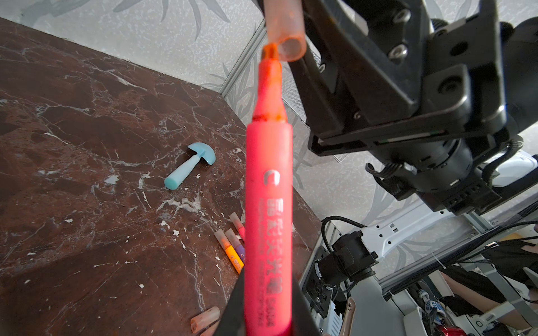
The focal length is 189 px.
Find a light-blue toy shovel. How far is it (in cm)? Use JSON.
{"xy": [192, 164], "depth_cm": 40.4}
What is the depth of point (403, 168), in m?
0.133
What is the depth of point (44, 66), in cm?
33.9
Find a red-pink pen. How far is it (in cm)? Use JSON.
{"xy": [267, 204], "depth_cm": 5.6}
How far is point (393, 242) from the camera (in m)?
0.386
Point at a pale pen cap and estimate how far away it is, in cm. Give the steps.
Location: (286, 28)
Edges: (267, 31), (304, 28)
Size in the image = √((304 − 267)² + (31 − 28)²) = 37 px
Physical size ≈ 1.5 cm
Distance from the camera = focal length × physical size / size in the image = 189 × 1.5 / 37 = 7.7 cm
